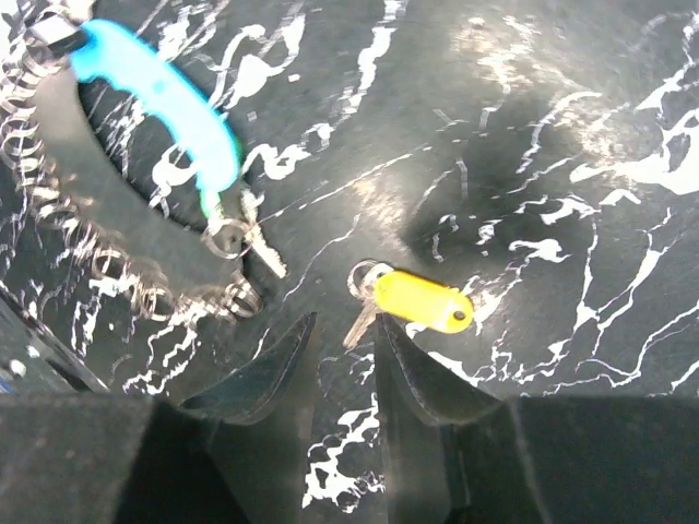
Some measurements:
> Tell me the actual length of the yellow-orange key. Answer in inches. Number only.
2.0
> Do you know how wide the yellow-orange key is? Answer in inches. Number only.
0.8
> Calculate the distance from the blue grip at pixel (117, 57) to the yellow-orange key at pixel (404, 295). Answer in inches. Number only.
7.5
